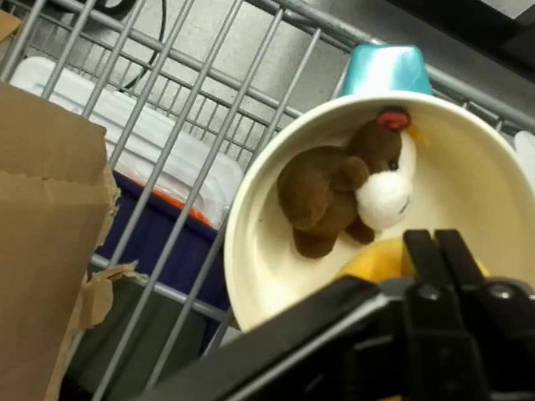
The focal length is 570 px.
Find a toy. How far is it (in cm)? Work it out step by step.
Position in the image: (343, 184)
Endpoints: (288, 222), (415, 155)
Span in the image = sqrt((415 - 288)**2 + (222 - 155)**2) = 144 px
Physical span ~ 6.0 cm
Distance from the camera = focal length * physical span / span in the image = 570 * 6.0 / 144 = 23.8 cm
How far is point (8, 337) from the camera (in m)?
0.21
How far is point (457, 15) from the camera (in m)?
0.92
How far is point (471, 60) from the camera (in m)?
1.00
